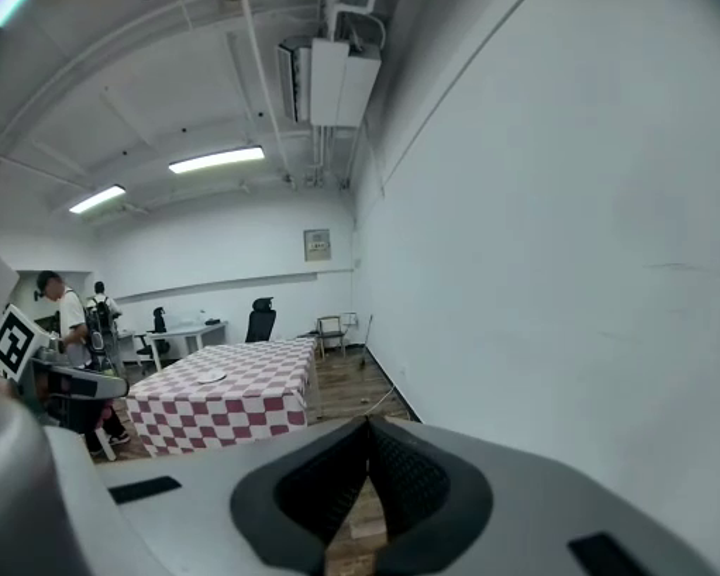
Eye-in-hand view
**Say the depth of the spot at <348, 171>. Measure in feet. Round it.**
10 feet

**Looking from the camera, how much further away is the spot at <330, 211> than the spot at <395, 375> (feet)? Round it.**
5 feet

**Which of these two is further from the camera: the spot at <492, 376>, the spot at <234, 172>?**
the spot at <234, 172>

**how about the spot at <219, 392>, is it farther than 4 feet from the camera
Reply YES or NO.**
NO

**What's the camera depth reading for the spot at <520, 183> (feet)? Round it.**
2 feet

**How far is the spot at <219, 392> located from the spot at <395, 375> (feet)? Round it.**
5 feet

